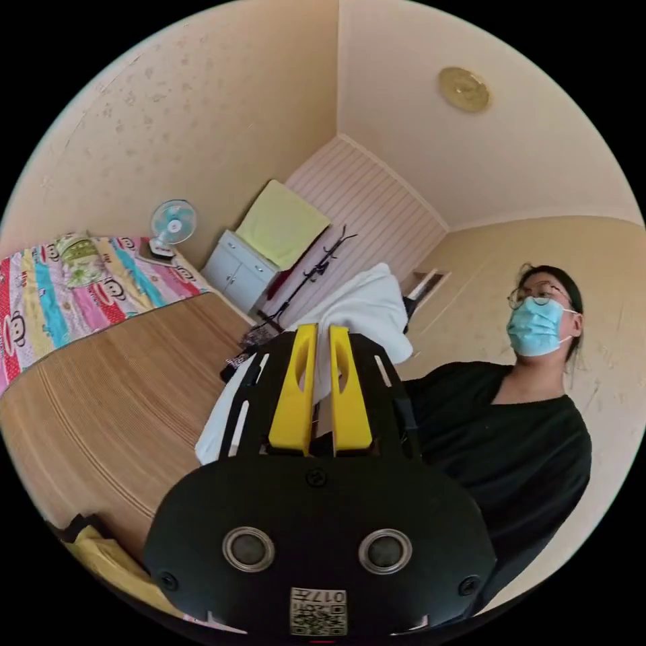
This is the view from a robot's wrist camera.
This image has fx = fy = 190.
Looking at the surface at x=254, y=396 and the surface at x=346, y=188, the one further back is the surface at x=346, y=188.
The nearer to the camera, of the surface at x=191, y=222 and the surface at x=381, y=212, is the surface at x=191, y=222.
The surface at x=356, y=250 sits 7 feet from the camera.
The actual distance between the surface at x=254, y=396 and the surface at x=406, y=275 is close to 9 feet.
